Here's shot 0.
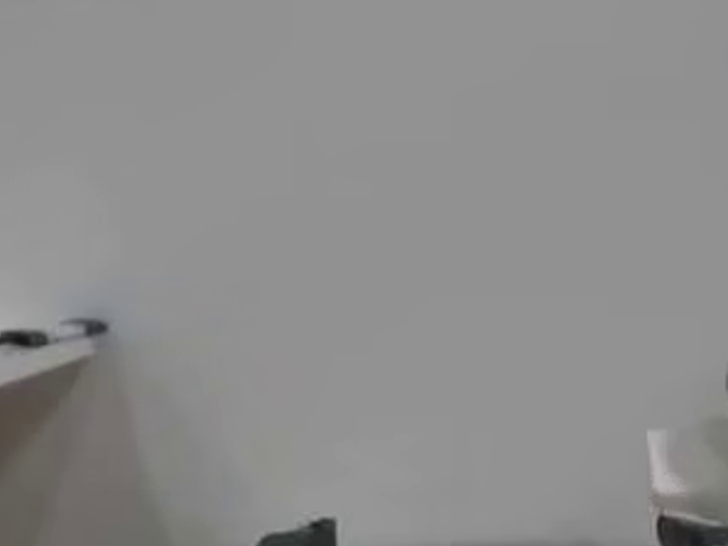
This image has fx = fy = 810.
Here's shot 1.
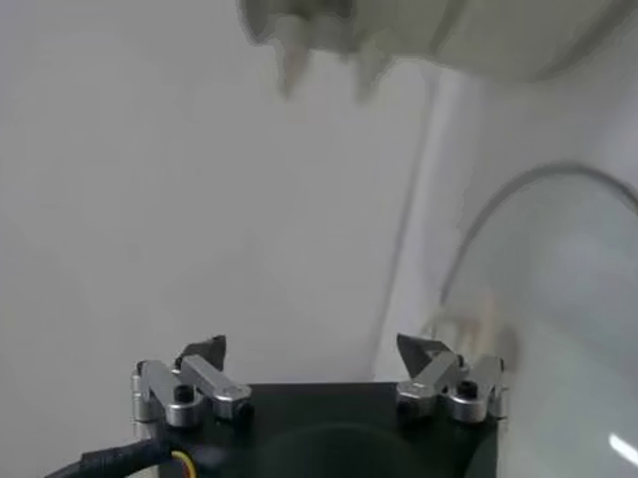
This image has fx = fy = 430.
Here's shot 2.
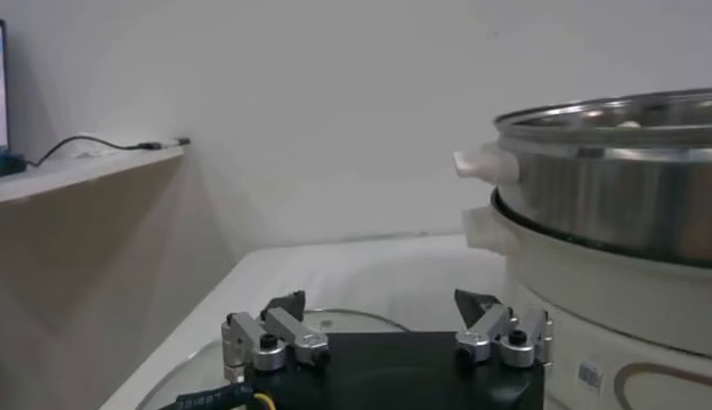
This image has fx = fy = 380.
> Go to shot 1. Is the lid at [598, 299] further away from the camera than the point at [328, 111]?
no
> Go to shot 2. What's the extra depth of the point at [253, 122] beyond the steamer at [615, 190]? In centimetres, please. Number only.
46
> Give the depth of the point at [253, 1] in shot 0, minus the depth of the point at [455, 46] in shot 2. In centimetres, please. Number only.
9
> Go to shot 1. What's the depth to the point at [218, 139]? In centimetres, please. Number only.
64
